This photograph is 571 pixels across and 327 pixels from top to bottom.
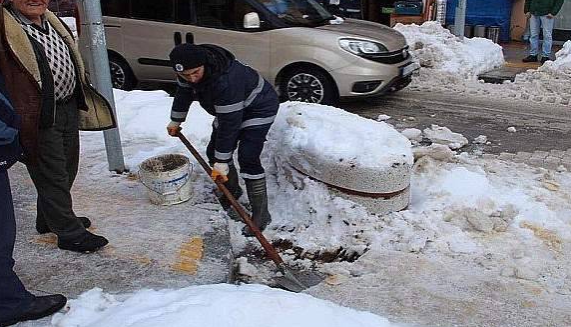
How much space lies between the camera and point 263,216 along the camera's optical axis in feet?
16.1

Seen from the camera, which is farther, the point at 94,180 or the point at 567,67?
the point at 567,67

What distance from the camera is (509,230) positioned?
4.66 meters

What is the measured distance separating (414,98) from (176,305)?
674 centimetres

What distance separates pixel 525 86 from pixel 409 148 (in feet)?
17.4

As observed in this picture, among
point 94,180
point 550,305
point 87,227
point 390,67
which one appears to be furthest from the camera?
point 390,67

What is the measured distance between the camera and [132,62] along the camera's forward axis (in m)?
8.83

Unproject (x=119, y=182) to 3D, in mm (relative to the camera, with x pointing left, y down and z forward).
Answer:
(1460, 166, 5161)

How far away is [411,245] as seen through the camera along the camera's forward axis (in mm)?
4462

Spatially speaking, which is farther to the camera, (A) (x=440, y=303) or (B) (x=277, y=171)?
(B) (x=277, y=171)

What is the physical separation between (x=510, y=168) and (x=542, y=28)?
6673 mm

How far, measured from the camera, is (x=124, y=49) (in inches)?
347

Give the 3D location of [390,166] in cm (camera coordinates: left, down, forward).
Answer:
(-87, 2, 474)

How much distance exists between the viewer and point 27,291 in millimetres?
3226

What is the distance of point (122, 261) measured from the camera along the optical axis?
384cm

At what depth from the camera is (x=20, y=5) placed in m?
3.37

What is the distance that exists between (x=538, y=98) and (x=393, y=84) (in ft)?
7.97

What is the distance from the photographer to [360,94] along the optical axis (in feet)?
25.9

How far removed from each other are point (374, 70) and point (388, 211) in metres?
3.40

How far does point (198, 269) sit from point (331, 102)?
467 cm

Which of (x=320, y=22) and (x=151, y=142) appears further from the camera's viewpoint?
(x=320, y=22)

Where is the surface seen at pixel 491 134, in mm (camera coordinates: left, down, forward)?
(-2599, -365, 7222)

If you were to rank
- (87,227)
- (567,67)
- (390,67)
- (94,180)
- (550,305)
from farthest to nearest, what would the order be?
(567,67)
(390,67)
(94,180)
(87,227)
(550,305)
